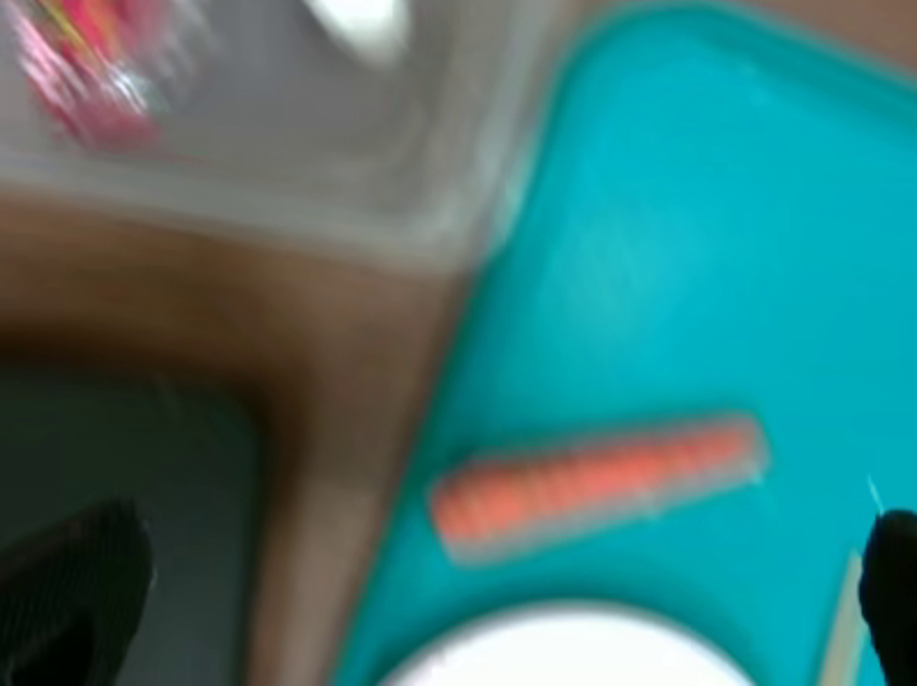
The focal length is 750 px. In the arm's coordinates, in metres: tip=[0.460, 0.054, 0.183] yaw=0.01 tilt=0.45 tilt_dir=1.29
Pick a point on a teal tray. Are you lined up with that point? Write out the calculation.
Teal tray: at (816, 250)
Spot straight below the gripper: (437, 350)
Offset right in the picture ≈ 0.147 m
Offset up in the picture ≈ 0.039 m
Picture right, in the arm's axes = (cos(yaw), sin(yaw)) = (cos(0.01), sin(0.01)) = (1.000, 0.010)
Picture up, in the arm's axes = (-sin(yaw), cos(yaw)) = (-0.010, 1.000)
Move = offset right × picture right + offset up × picture up = 0.147 × (1.000, 0.010) + 0.039 × (-0.010, 1.000) = (0.147, 0.040) m
Target = tip + move = (0.460, 0.054) + (0.147, 0.040) = (0.607, 0.094) m
Length of the move = √(0.147² + 0.040²) = 0.152 m
Lined up (within 0.02 m)? 0.152 ≥ 0.02, so no
